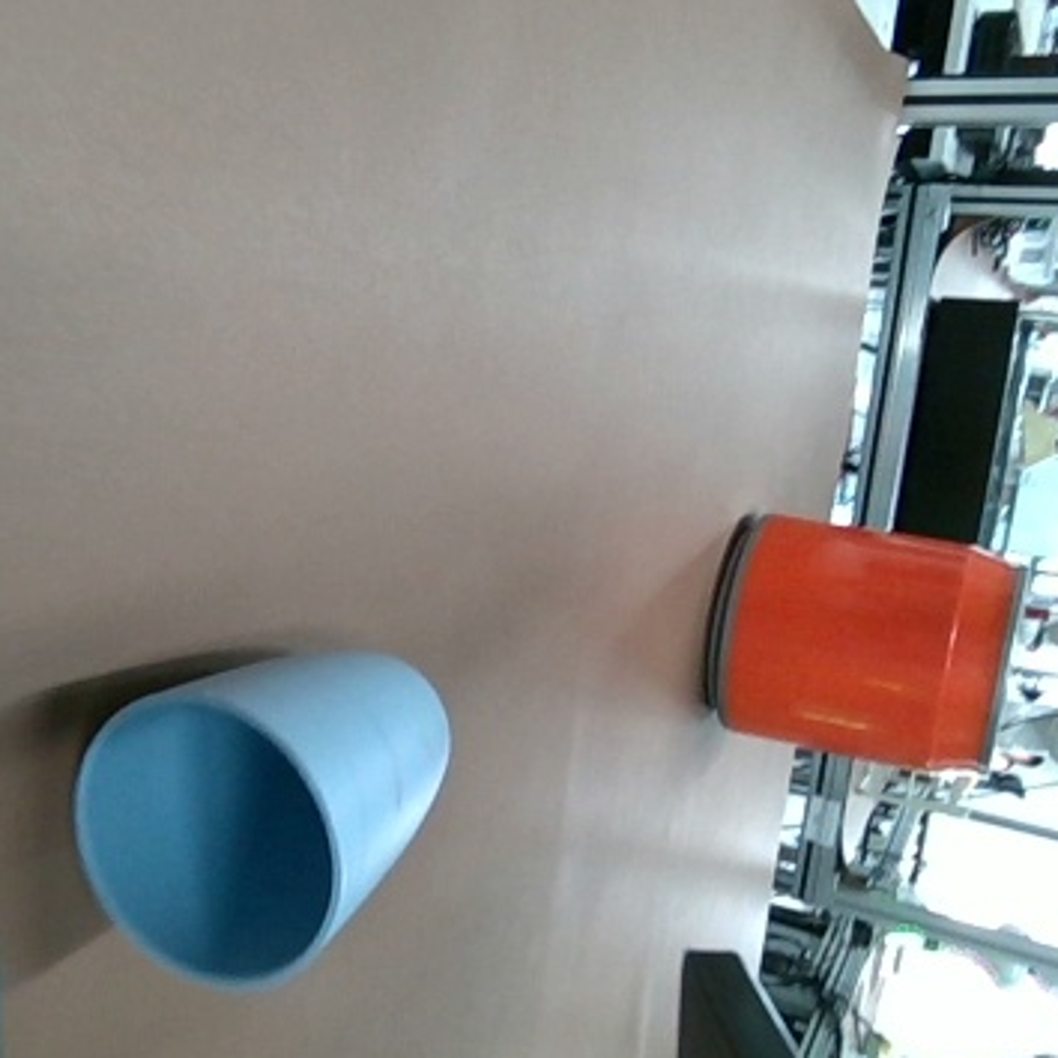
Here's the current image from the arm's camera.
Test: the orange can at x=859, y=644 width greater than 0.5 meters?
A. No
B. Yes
A. No

